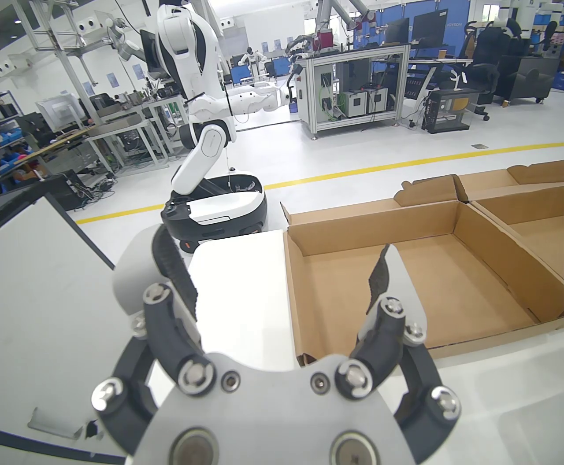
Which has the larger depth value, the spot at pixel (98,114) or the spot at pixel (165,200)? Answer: the spot at pixel (98,114)
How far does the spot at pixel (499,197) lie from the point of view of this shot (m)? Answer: 0.35 metres
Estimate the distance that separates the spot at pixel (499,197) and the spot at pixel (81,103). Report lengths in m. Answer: 5.40 metres
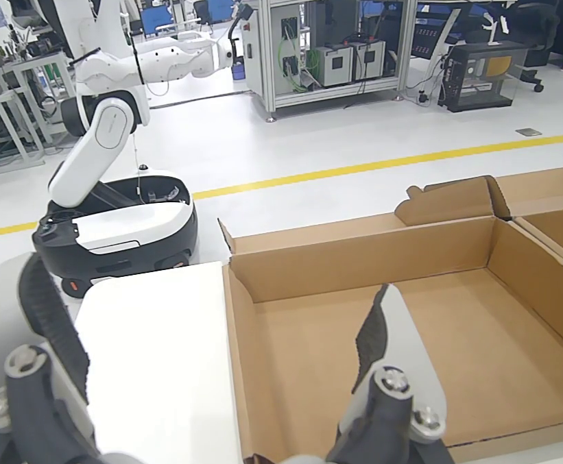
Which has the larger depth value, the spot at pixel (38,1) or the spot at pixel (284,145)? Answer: the spot at pixel (284,145)
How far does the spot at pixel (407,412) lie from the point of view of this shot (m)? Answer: 0.08 metres
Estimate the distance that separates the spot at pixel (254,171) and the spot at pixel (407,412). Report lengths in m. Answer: 2.35 metres
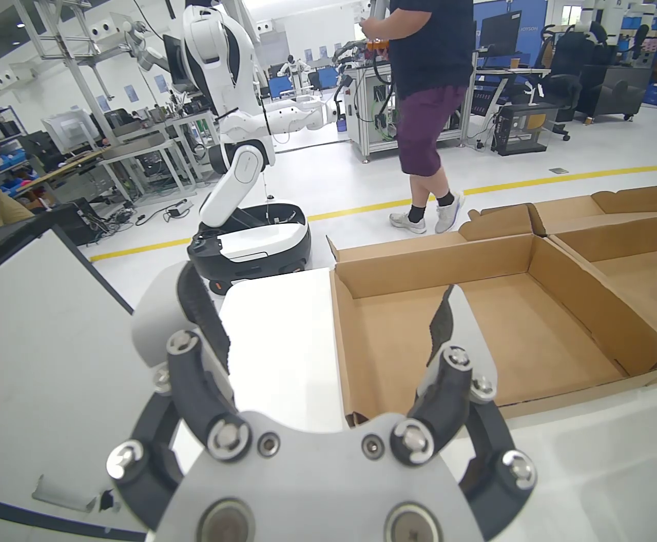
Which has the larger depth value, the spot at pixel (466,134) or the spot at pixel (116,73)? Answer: the spot at pixel (116,73)
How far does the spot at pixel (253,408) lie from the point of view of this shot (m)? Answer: 0.31 metres
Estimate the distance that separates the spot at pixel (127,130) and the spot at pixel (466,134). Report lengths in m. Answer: 4.61 metres
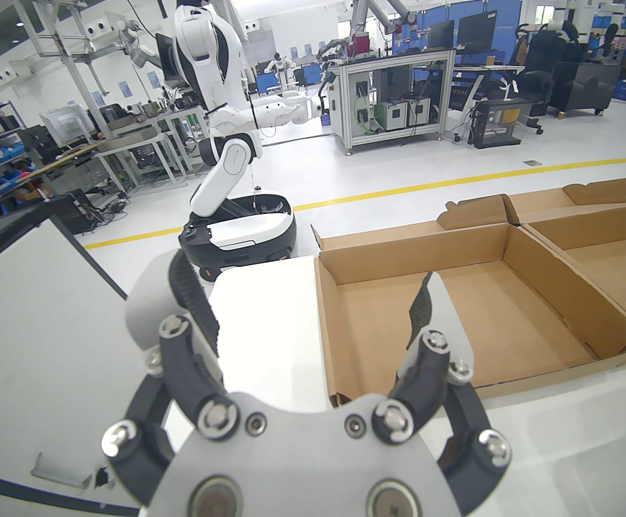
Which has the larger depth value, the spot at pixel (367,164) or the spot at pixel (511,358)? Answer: the spot at pixel (367,164)
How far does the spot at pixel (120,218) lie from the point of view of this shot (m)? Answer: 2.84 metres
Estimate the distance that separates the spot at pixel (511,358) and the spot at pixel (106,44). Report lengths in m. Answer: 5.75 metres
